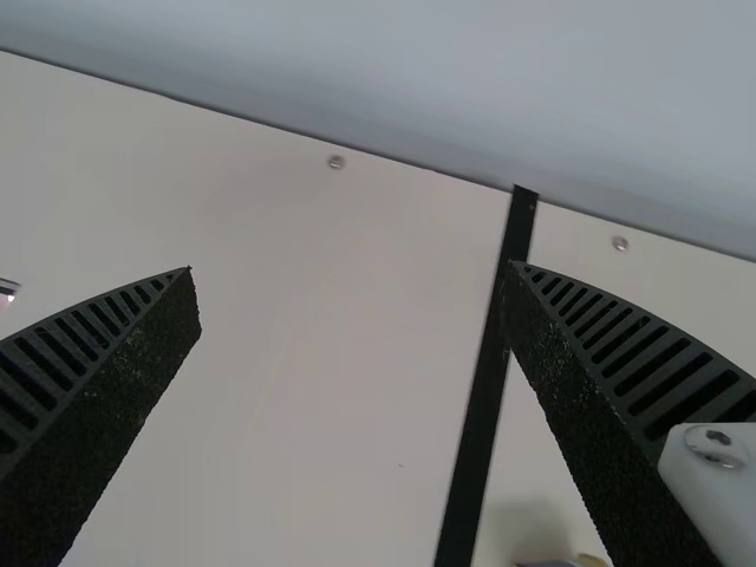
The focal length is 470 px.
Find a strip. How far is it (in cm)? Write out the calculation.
Position in the image: (486, 379)
Edges: (474, 375), (504, 381)
Size in the image = sqrt((504 - 474)^2 + (381 - 375)^2) = 31 px
Physical size: about 2.3 cm
Distance from the camera = focal length * physical size / size in the image = 470 * 2.3 / 31 = 34.9 cm
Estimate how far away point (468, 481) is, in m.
0.323
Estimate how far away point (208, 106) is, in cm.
48.5
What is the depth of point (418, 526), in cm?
30.9
